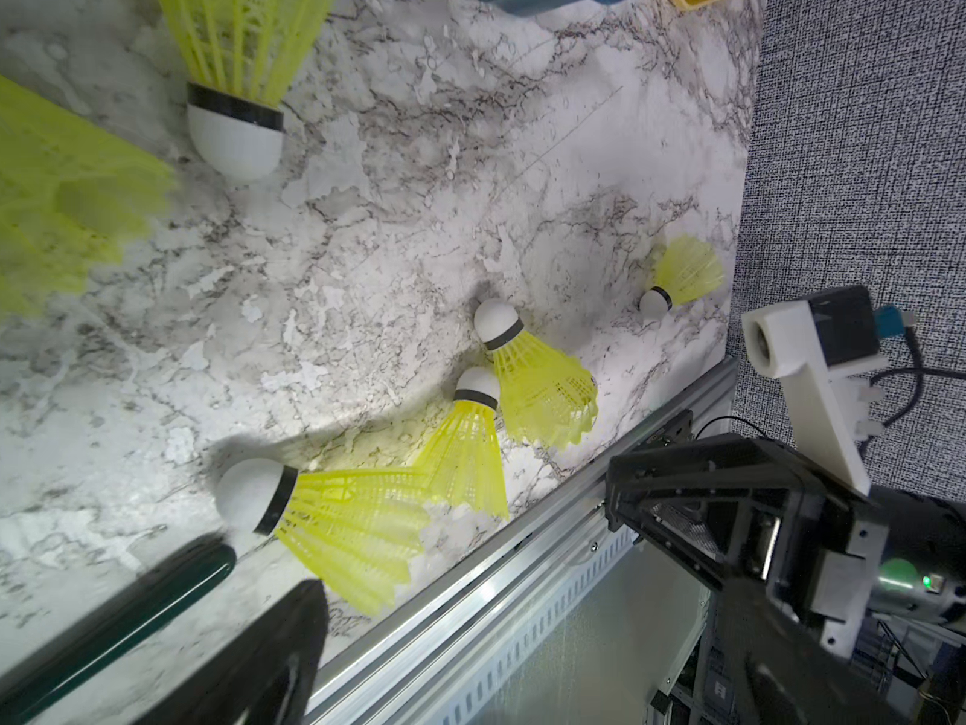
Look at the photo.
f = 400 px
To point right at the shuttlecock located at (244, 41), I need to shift 3.1 inches to the left and 4.5 inches up.
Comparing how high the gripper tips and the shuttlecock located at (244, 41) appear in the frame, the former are lower.
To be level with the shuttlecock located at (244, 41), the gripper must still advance 3.3 inches.
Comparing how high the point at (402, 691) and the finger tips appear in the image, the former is lower.
